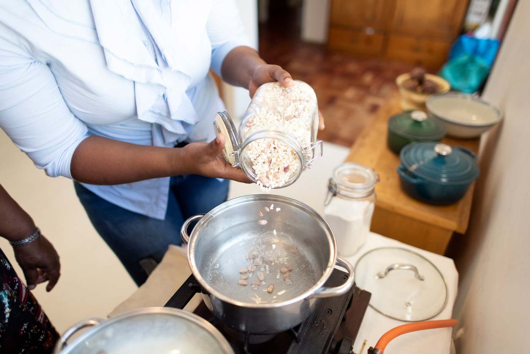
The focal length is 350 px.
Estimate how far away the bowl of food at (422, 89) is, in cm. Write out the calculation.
Endpoints: (397, 86), (450, 86)
Actual size ≈ 22.4 cm
Apparent size = 450 - 397 = 53 px
Distance from the camera = focal length × actual size / apparent size = 350 × 22.4 / 53 = 147.9 cm
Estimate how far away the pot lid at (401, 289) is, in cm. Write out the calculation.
Endpoints: (356, 284), (446, 284)
Actual size ≈ 20.8 cm
Apparent size = 446 - 356 = 90 px
Distance from the camera = focal length × actual size / apparent size = 350 × 20.8 / 90 = 80.9 cm
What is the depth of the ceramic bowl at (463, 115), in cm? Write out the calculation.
Endpoints: (425, 106), (501, 118)
Actual size ≈ 29.2 cm
Apparent size = √((501 - 425)² + (118 - 106)²) = 77 px
Distance from the camera = focal length × actual size / apparent size = 350 × 29.2 / 77 = 132.7 cm
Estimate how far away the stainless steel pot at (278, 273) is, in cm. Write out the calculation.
Endpoints: (201, 291), (333, 232)
Actual size ≈ 25.0 cm
Apparent size = √((333 - 201)² + (291 - 232)²) = 145 px
Distance from the camera = focal length × actual size / apparent size = 350 × 25.0 / 145 = 60.3 cm
